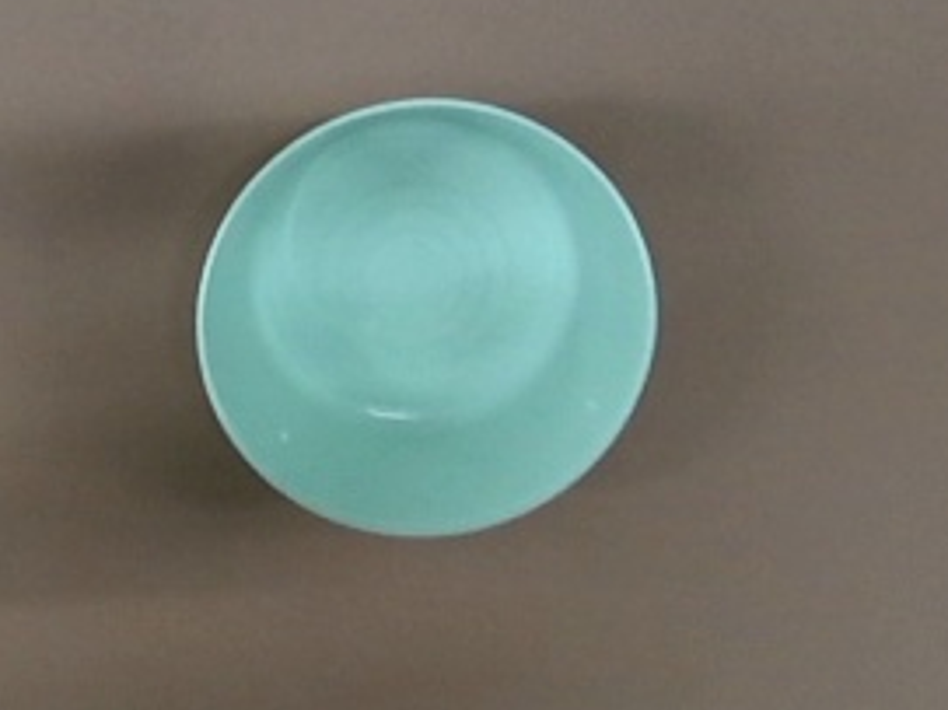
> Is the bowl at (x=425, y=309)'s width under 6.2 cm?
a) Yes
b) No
b
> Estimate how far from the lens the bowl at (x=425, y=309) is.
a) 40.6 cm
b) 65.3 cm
a
